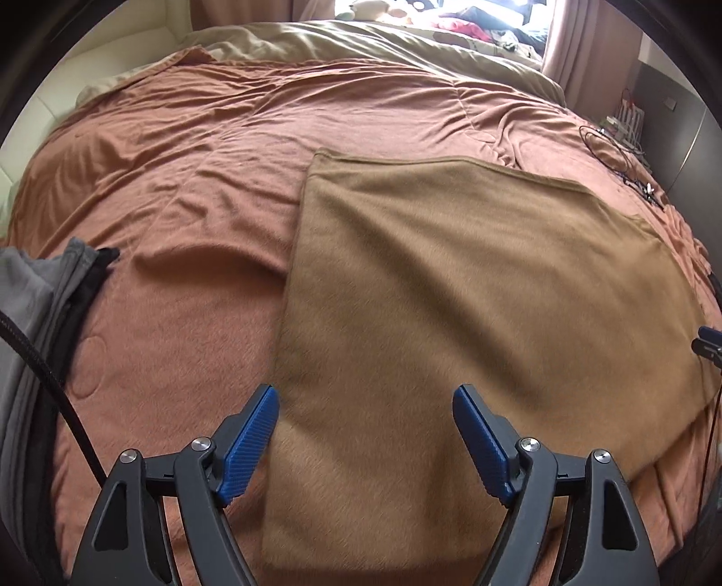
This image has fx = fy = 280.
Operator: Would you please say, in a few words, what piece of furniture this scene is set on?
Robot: A bed
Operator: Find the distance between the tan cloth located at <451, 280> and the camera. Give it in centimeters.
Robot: 16.6 cm
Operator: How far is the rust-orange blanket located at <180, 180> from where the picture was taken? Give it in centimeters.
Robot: 24.9 cm
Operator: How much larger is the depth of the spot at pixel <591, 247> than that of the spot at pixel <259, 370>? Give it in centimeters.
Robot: 5.6 cm
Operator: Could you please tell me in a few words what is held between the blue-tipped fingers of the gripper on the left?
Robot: Nothing is held between them
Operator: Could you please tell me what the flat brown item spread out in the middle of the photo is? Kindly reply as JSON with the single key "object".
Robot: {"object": "piece of cloth"}
